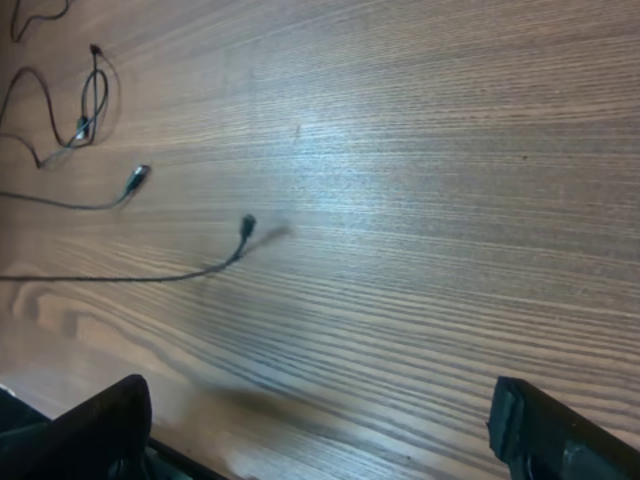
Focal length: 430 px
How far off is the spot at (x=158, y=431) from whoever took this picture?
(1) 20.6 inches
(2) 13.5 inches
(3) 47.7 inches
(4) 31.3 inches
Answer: 1
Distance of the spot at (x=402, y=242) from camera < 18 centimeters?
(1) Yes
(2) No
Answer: 2
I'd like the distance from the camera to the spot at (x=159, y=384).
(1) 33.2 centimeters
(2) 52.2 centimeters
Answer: 2
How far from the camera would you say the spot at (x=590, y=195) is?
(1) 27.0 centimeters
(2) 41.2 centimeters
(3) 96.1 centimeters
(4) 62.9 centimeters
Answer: 1
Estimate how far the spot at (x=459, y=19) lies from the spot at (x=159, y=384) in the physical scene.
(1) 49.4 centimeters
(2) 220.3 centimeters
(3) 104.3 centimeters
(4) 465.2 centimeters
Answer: 1
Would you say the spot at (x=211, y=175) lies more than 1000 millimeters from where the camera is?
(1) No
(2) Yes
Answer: 1
